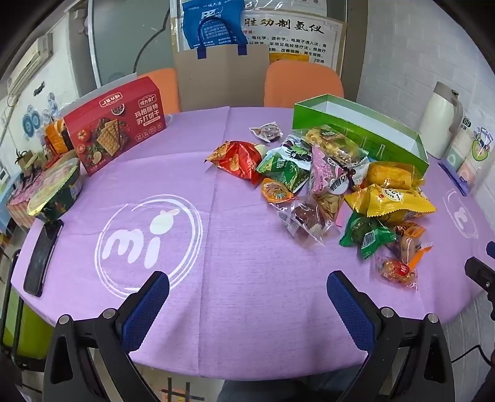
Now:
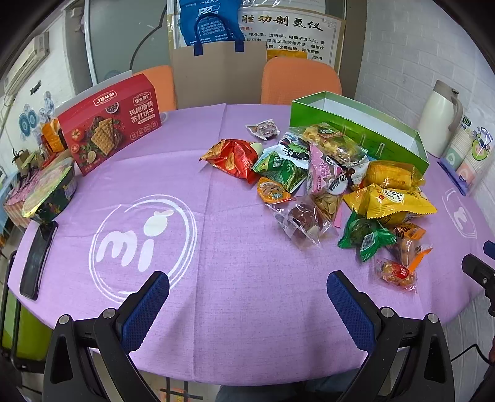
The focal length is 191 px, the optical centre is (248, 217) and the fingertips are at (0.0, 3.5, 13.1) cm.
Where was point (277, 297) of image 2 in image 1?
[282, 292]
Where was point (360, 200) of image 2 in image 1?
[361, 200]
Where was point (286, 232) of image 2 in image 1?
[290, 230]
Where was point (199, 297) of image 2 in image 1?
[205, 293]
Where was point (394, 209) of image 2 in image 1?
[394, 208]
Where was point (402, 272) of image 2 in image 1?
[402, 270]
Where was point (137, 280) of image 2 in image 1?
[143, 276]
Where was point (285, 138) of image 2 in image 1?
[288, 141]
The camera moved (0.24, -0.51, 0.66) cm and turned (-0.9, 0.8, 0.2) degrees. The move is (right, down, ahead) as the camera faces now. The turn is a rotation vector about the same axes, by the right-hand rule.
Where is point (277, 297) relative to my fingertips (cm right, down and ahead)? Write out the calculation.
Match in image 1: (282, 292)
Lens distortion: small
Without the rotation = (282, 292) rotated by (0.9, -0.8, -0.2) degrees = (279, 288)
Disparity in y = 288 - 297 = -9 px, too small to triangulate
Depth ~ 15.9 cm
Right of the camera ~ 2.6 cm
Down from the camera ~ 7.2 cm
Offset = (right, down, depth) - fingertips = (2.6, 7.2, 15.9) - (0.0, 3.5, 13.1) = (2.6, 3.7, 2.8) cm
Between the fingers? no
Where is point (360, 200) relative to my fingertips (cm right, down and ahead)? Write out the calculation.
Match in image 1: (361, 200)
Lens distortion: too large to triangulate
Depth ~ 20.9 cm
Right of the camera ~ 14.1 cm
Down from the camera ~ -2.1 cm
Offset = (right, down, depth) - fingertips = (14.1, -2.1, 20.9) - (0.0, 3.5, 13.1) = (14.1, -5.6, 7.8) cm
Between the fingers? no
